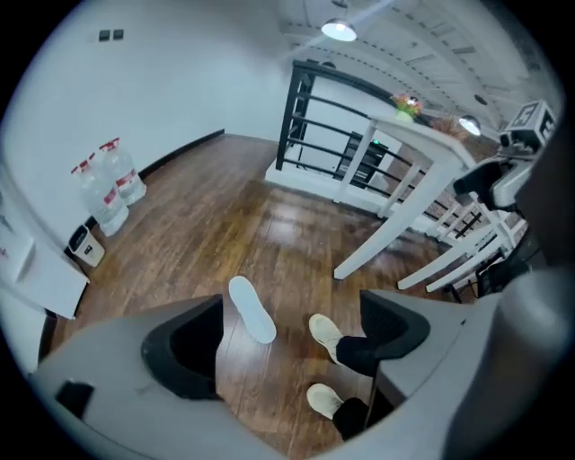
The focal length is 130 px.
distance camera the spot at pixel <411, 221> 37.8 cm
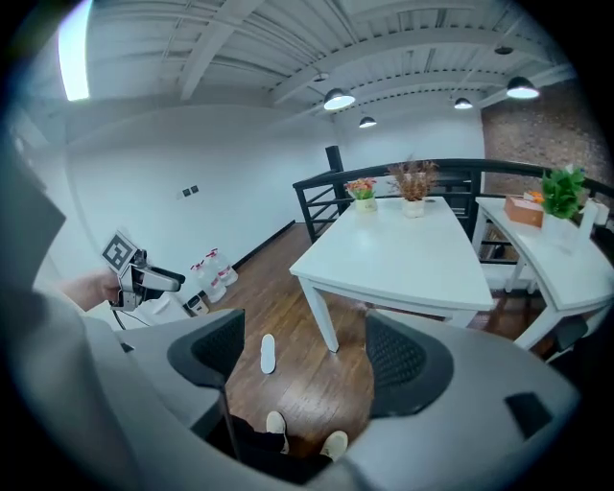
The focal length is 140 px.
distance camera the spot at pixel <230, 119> 189.3 cm
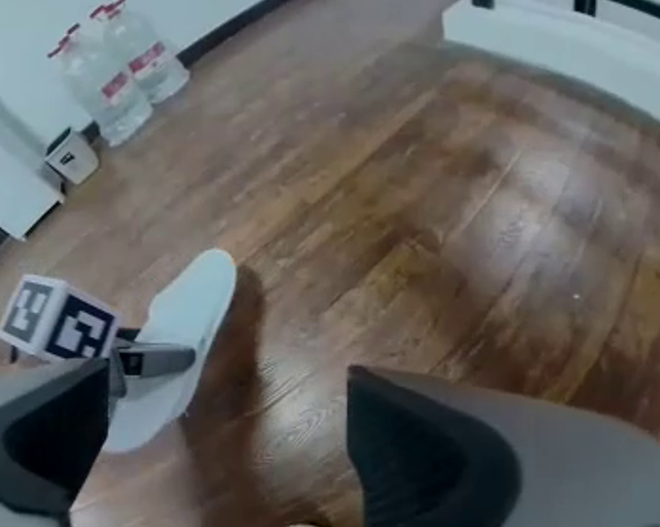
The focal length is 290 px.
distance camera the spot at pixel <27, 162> 74.5 cm
